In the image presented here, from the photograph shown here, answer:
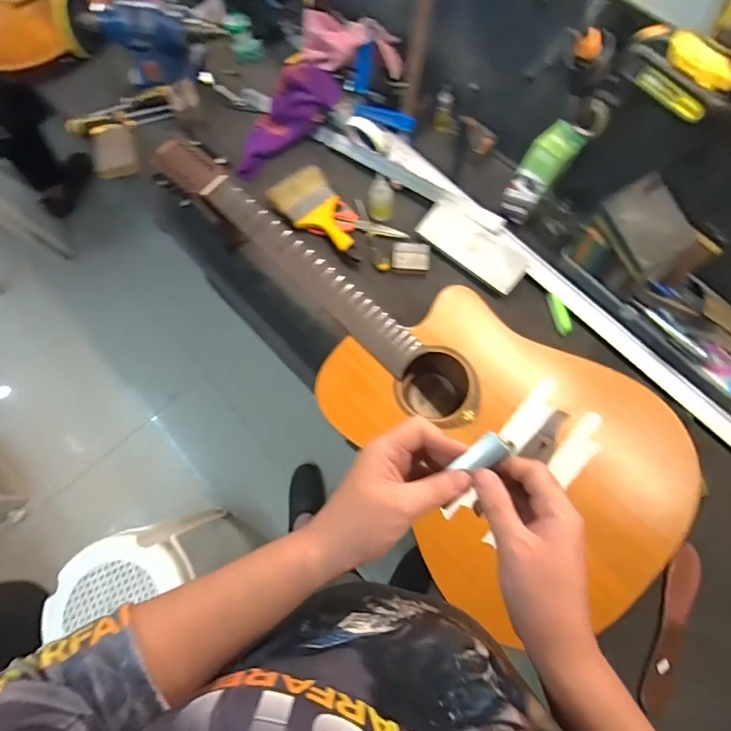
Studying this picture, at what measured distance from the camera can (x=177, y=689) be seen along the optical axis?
32.5 centimetres

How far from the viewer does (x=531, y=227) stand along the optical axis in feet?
2.717

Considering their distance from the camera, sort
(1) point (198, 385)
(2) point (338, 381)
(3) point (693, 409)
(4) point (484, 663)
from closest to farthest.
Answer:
(4) point (484, 663), (2) point (338, 381), (3) point (693, 409), (1) point (198, 385)

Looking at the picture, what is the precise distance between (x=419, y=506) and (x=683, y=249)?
576mm

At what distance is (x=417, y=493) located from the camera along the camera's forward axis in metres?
0.368

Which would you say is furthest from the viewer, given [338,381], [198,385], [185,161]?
[198,385]

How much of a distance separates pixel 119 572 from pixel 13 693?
83.1cm

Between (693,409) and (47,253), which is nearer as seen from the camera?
(693,409)

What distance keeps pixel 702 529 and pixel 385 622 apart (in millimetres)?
613

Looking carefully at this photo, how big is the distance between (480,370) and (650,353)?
298mm

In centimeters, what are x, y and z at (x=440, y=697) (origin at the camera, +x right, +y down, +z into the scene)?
(4.9, 21.7, 29.3)

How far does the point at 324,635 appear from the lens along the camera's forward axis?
1.114ft

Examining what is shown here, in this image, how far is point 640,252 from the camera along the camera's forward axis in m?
0.639

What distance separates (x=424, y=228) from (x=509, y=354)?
11.34 inches

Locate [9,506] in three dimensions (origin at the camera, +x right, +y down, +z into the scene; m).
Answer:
(-1.170, 0.465, 1.472)

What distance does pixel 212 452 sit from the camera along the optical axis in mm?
1629

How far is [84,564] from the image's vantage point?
102.0 centimetres

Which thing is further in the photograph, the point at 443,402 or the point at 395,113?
the point at 395,113

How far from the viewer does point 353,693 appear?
0.873ft

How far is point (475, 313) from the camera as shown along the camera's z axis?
0.679 m

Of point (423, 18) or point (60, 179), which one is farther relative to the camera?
point (60, 179)

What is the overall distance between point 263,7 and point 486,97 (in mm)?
561

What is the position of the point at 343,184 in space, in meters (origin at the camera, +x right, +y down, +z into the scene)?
(-0.043, -0.356, 0.880)
